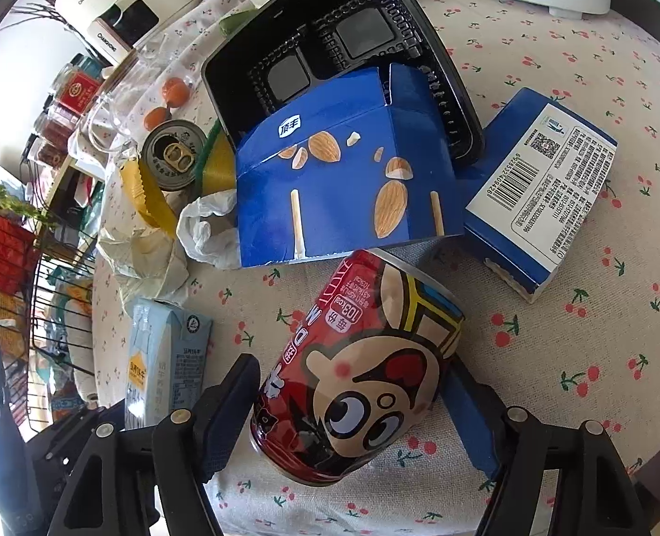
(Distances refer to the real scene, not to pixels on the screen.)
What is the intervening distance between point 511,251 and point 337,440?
0.084 meters

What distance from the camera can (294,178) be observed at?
0.109 m

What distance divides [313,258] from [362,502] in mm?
108

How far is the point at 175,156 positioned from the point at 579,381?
0.245 meters

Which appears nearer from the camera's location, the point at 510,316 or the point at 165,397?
the point at 510,316

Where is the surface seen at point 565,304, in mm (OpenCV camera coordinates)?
(93, 14, 87)

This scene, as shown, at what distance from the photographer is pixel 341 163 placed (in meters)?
0.095

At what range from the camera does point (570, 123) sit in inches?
3.28

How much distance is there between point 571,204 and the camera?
7.6 cm

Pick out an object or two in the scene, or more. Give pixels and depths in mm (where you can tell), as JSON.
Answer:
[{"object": "wire rack", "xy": [41, 307]}, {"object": "opened tin", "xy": [173, 154], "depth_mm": 161}, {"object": "blue almond-stick box", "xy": [342, 176], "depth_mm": 95}, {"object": "red milk can", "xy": [361, 374], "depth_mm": 81}, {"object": "blue barcode box", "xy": [541, 190], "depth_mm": 83}, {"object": "black plastic tray", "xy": [328, 39], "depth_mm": 111}]

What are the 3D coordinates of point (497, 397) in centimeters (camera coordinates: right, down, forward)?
(5.2, 4.1, 7.3)

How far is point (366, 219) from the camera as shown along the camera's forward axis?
9.1cm

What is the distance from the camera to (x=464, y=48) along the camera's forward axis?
0.495 feet

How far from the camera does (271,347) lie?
0.150 metres

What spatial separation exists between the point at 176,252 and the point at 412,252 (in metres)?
0.153

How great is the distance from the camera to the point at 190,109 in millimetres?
302

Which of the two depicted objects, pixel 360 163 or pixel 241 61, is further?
pixel 241 61
